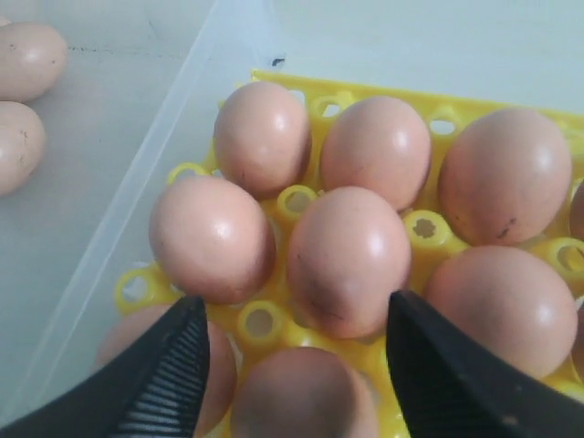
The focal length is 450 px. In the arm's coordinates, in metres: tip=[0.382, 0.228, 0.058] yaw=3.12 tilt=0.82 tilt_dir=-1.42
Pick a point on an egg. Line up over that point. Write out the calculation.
Egg: pixel (307, 396)
Where the gripper would land: (306, 339)
Error right in the image ≈ 0.002 m
Error up in the image ≈ -0.017 m
Image right, in the arm's axes = (cos(yaw), sin(yaw)) = (cos(3.12), sin(3.12)) = (-1.000, 0.022)
Image up, in the arm's axes = (-sin(yaw), cos(yaw)) = (-0.022, -1.000)
Move = error right × image right + error up × image up = 0.002 × (-1.000, 0.022) + (-0.017) × (-0.022, -1.000) = (-0.002, 0.017) m
New position = tip + move = (0.382, 0.228) + (-0.002, 0.017) = (0.380, 0.245) m
Distance to move = √((-0.002)² + 0.017²) = 0.017 m
Lined up before moving (within 0.02 m)? 0.017 < 0.02, so yes
